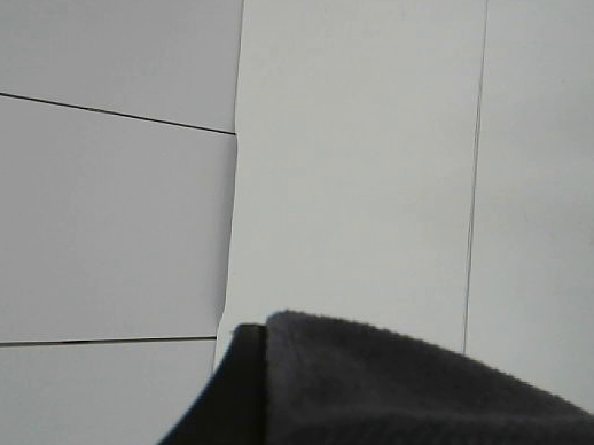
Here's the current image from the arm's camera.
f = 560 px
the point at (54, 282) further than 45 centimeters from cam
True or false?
True.
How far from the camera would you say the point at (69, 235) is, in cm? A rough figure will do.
98 centimeters.
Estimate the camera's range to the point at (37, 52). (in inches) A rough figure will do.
37 inches.
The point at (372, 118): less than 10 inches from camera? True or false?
False.
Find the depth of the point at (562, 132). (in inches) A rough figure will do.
21 inches.
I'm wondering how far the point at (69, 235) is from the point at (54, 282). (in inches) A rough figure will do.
3 inches.
